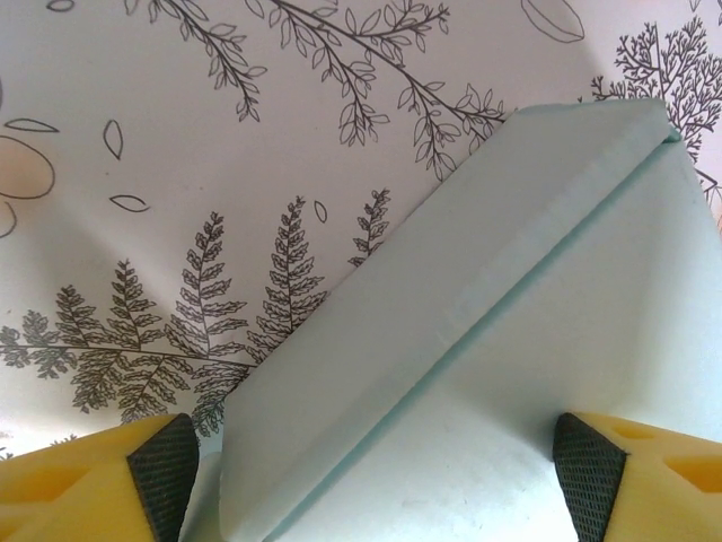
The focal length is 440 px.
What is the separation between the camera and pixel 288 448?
7.5cm

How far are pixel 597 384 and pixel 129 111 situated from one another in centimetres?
10.7

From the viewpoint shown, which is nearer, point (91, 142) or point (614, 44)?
point (91, 142)

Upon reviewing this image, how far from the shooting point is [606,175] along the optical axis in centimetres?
7.3

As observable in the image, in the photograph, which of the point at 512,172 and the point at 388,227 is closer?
the point at 512,172

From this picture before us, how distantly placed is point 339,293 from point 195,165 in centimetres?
4.2

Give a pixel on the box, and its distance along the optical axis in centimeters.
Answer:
(451, 339), 7.3 centimeters

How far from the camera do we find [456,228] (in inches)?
3.40

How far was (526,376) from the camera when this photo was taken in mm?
82

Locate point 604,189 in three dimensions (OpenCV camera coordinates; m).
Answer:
(0.040, -0.014, 0.073)

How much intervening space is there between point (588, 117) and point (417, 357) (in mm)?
54

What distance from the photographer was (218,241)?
9.5 cm

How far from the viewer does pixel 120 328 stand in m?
0.095

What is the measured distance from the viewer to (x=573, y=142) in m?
0.078

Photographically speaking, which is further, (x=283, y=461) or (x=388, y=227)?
(x=388, y=227)

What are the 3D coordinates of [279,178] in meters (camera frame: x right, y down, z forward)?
(-0.018, -0.020, 0.095)

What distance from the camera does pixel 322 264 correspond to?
0.105m

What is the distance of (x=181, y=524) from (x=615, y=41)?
0.149m
